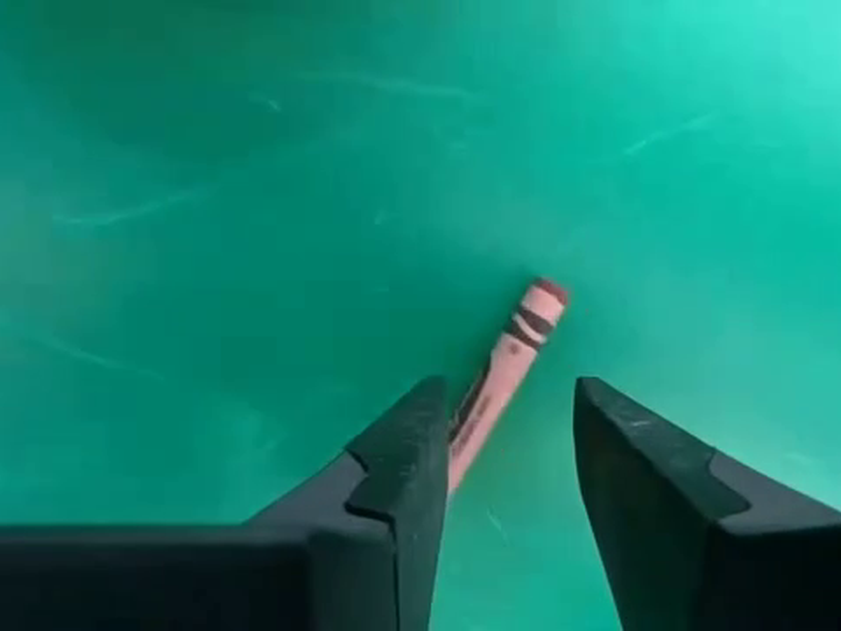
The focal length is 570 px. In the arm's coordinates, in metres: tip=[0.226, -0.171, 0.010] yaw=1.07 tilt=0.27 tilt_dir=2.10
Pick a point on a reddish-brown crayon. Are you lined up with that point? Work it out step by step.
Reddish-brown crayon: at (508, 353)
Where the gripper would land: (509, 388)
Error right in the picture ≈ -0.001 m
Error up in the picture ≈ 0.008 m
Picture right, in the arm's axes = (cos(yaw), sin(yaw)) = (cos(1.07), sin(1.07)) = (0.480, 0.877)
Picture up, in the arm's axes = (-sin(yaw), cos(yaw)) = (-0.877, 0.480)
Move = error right × picture right + error up × picture up = -0.001 × (0.480, 0.877) + 0.008 × (-0.877, 0.480) = (-0.007, 0.003) m
Goal = tip + move = (0.226, -0.171) + (-0.007, 0.003) = (0.219, -0.168) m
Length of the move = √((-0.007)² + 0.003²) = 0.008 m
Lined up (within 0.02 m)? 0.008 < 0.02, so yes
